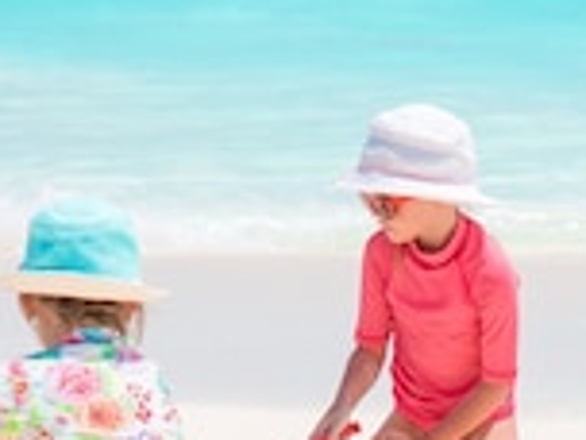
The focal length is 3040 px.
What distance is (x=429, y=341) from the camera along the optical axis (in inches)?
224

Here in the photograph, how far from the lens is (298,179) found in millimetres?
11817

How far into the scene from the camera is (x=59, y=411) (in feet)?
14.6

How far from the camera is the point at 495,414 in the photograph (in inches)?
226

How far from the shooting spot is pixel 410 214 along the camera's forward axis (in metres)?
5.50
